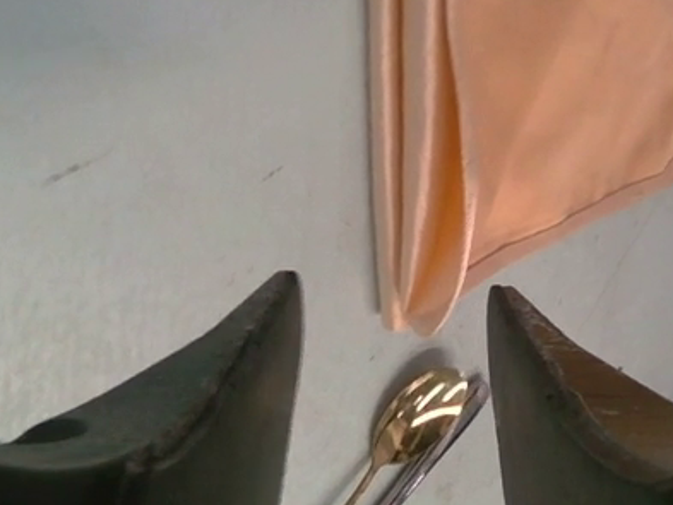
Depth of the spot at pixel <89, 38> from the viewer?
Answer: 17.3 centimeters or so.
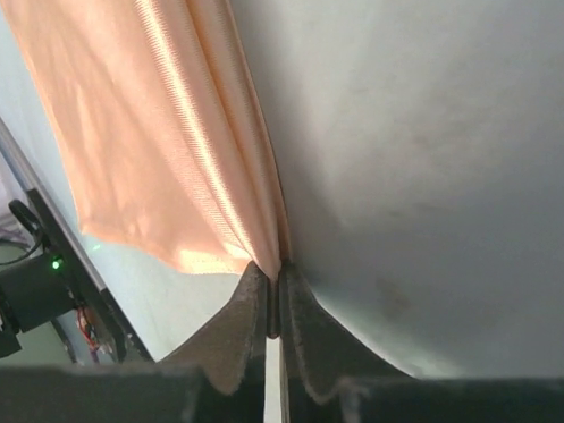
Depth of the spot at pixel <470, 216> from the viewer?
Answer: 9.1 centimeters or so.
